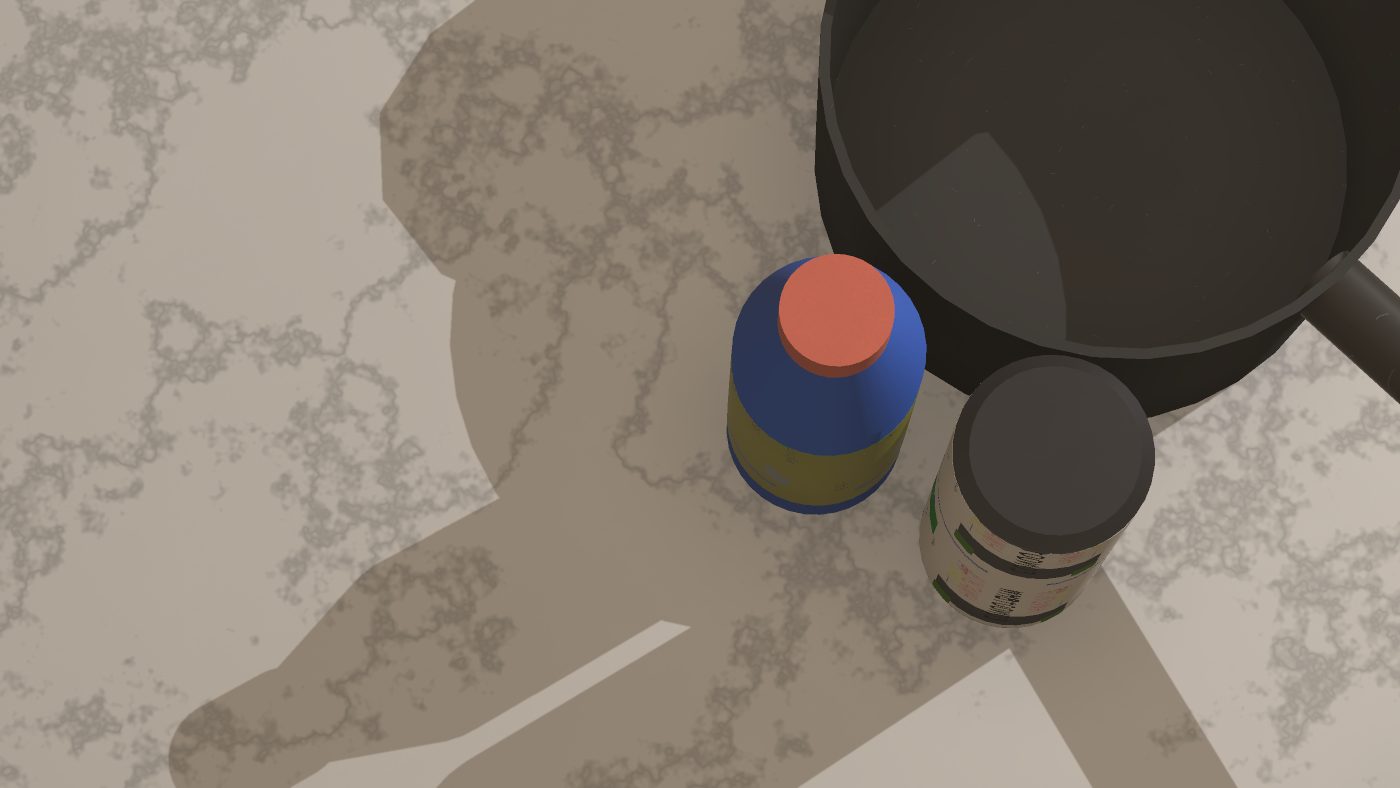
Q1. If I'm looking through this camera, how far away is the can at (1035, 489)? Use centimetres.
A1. 90.5

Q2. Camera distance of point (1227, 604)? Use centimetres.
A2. 103.5

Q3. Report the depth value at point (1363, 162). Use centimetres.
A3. 103.6

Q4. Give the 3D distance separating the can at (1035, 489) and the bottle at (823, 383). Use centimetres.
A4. 6.3

